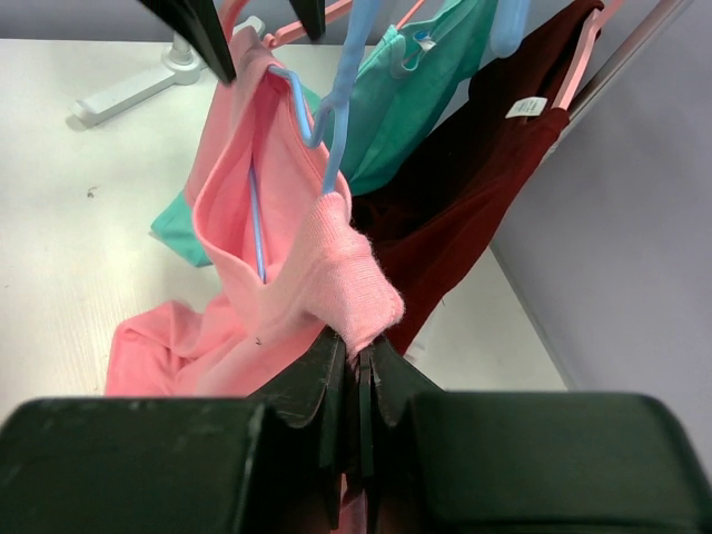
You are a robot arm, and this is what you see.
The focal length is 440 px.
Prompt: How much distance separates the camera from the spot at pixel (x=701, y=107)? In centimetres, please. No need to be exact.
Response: 47

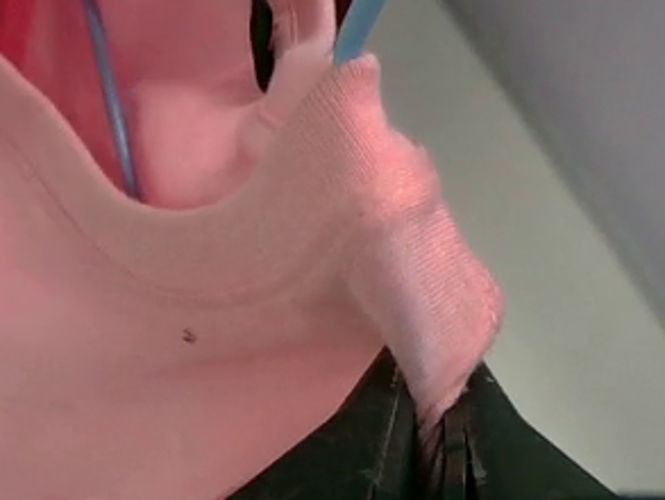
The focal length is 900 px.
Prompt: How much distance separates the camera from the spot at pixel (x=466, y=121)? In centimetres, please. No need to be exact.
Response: 73

